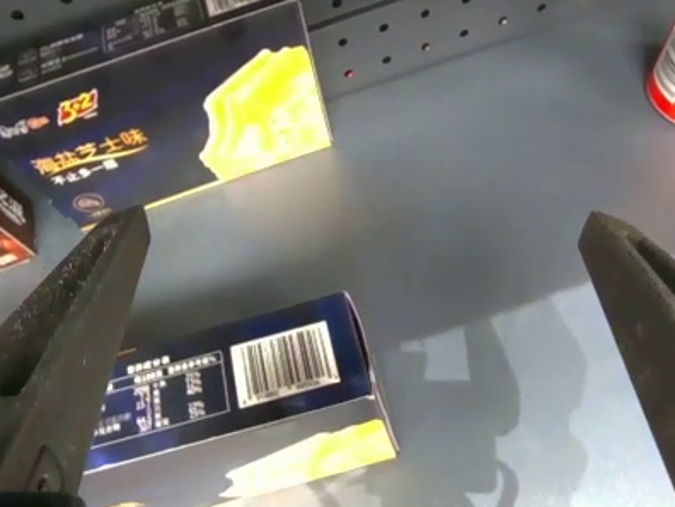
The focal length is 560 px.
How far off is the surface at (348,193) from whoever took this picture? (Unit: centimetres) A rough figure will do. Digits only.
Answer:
32
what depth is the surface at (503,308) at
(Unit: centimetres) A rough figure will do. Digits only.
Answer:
27
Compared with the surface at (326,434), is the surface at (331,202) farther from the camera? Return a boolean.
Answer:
true
